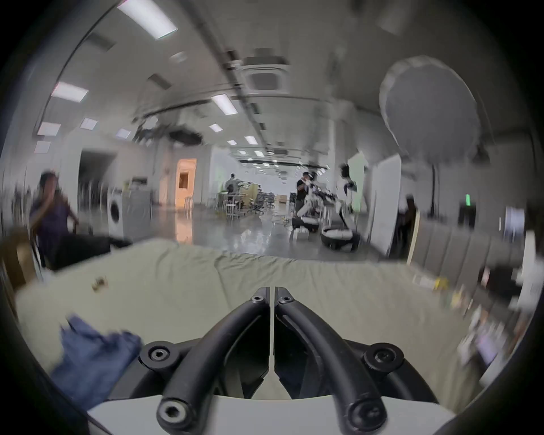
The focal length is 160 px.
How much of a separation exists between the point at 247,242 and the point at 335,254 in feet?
5.138

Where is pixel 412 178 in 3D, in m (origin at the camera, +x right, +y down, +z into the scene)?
(6.139, -1.753, 5.160)

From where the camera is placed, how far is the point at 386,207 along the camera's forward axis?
2633 millimetres

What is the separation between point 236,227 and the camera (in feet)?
13.187

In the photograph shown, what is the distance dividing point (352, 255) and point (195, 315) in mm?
2638

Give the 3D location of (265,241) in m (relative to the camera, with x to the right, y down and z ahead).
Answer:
(-0.132, 0.445, 3.078)

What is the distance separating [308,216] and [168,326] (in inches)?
161.71

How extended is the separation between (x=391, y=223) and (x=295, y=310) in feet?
10.386

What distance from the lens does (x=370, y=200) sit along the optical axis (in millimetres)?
3441

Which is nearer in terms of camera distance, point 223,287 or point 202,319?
point 202,319

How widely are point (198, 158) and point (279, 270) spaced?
22.369 feet

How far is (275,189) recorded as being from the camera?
6.587 metres

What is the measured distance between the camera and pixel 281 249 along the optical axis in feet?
8.704

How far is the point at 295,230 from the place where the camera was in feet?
12.088

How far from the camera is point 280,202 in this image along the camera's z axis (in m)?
6.659

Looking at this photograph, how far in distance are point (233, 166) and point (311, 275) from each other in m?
6.398

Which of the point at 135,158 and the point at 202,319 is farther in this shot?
the point at 135,158

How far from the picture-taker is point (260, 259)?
0.905m

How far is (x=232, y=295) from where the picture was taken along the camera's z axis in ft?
1.772

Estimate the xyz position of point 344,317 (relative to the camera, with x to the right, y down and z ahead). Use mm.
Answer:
(244, 338, 447)

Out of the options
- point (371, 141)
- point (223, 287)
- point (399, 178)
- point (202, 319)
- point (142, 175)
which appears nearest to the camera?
point (202, 319)

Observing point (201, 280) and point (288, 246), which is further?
point (288, 246)

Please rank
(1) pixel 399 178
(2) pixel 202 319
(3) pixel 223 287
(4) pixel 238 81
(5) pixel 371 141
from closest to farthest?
(2) pixel 202 319 < (3) pixel 223 287 < (1) pixel 399 178 < (4) pixel 238 81 < (5) pixel 371 141
